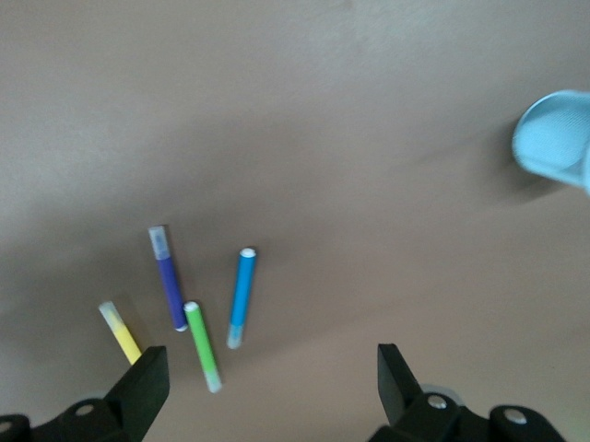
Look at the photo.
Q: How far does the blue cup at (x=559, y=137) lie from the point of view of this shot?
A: Approximately 356 mm
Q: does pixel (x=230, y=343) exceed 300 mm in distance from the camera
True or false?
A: True
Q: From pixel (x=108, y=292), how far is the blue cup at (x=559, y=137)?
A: Approximately 520 mm
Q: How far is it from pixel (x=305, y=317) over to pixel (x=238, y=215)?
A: Approximately 151 mm
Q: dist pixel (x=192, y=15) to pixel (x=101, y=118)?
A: Approximately 134 mm
